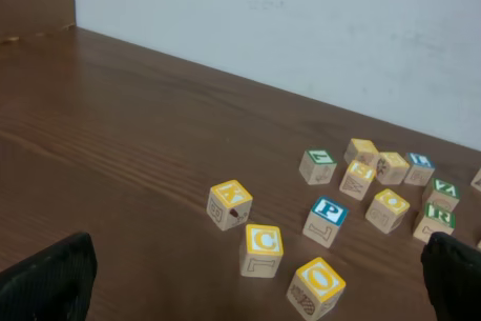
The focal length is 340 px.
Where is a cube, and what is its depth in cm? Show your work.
Position in the image: (229, 198)
Endpoints: (208, 212), (250, 195)
Size in pixels = √((250 - 208)² + (212 - 195)²) = 45 px
Physical size ≈ 4.4 cm
Distance from the camera = focal length × physical size / size in pixels = 340 × 4.4 / 45 = 33.2 cm
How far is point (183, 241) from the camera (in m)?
0.30
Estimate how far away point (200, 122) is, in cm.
47.4
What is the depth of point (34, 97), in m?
0.44
